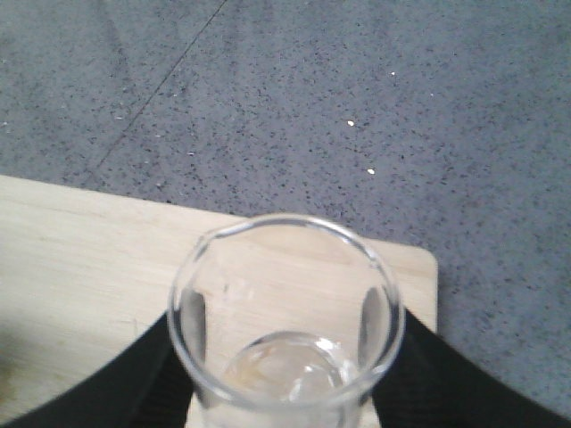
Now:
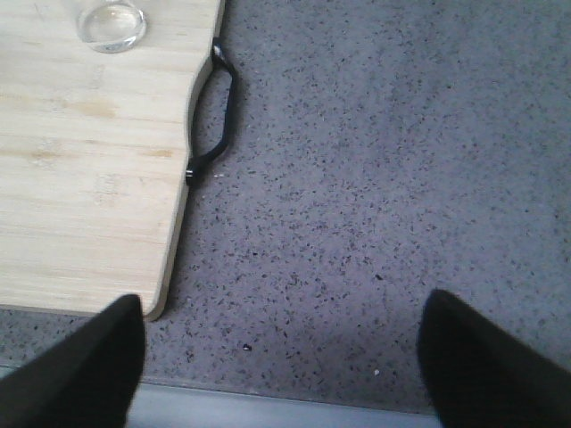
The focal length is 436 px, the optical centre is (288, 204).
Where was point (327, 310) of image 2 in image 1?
out of view
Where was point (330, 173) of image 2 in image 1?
out of view
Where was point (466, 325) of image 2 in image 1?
on the gripper
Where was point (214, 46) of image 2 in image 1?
out of view
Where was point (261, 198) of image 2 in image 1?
out of view
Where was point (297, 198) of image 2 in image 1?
out of view
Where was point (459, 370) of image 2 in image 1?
on the gripper
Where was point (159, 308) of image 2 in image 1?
out of view
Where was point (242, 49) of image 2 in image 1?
out of view
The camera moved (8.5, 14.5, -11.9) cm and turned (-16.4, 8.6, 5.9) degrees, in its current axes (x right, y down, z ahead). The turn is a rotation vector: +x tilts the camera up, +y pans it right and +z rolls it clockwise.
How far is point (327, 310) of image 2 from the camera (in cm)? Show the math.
Same point in image 1: out of view, so can't triangulate
Depth ≈ 23.8 cm
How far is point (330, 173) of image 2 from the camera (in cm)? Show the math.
Same point in image 1: out of view, so can't triangulate
Depth ≈ 27.6 cm
